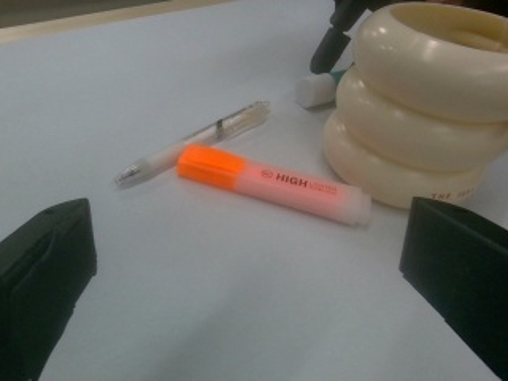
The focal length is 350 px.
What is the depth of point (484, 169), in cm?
20.5
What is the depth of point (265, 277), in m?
0.180
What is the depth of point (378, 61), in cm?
18.0
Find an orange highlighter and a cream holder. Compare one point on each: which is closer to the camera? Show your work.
Orange highlighter: at (332, 200), depth ≈ 20.3 cm
Cream holder: at (445, 81), depth ≈ 16.1 cm
Comparison: 16.1 < 20.3
Answer: cream holder
